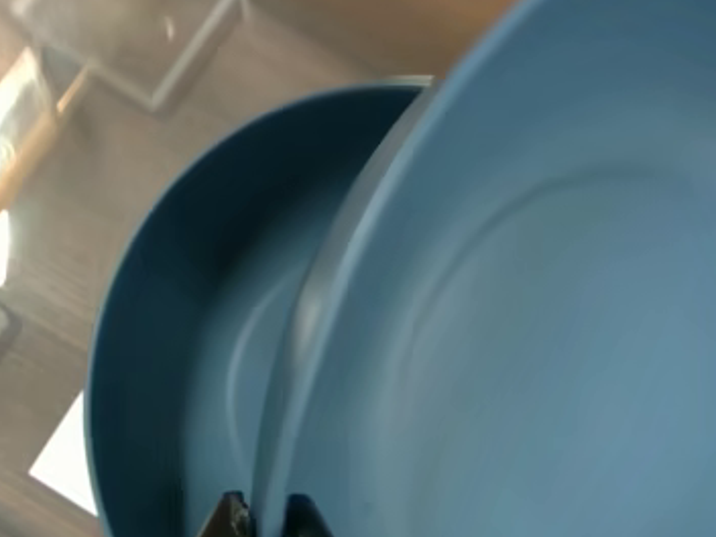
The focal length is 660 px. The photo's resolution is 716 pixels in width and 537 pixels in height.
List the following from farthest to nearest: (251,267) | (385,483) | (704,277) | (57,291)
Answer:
(57,291) → (251,267) → (704,277) → (385,483)

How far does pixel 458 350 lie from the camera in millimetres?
116

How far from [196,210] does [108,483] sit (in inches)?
3.36

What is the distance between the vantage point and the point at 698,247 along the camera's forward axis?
0.130m

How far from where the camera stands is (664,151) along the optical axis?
12.3cm

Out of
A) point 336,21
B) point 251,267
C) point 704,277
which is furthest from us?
point 336,21

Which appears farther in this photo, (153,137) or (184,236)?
(153,137)

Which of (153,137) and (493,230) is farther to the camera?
(153,137)

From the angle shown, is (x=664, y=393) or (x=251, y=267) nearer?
(x=664, y=393)

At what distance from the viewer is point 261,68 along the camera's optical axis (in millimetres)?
279

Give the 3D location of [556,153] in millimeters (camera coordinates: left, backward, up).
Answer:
(-33, -115, 19)

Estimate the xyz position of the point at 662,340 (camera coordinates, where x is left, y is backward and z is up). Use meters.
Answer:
(-0.056, -0.130, -0.014)

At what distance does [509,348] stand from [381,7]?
0.710 ft

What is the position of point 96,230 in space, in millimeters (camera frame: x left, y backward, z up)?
(106, -256, 15)

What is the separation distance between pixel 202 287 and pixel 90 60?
0.127 metres

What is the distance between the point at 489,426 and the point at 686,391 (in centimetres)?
4.2

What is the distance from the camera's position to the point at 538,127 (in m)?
0.110

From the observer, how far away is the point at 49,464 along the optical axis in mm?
237

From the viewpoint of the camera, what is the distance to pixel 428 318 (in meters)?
0.112

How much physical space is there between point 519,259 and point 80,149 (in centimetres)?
20.7

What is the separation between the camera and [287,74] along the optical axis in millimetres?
280

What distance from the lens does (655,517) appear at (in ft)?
0.441

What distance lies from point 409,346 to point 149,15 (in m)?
0.226
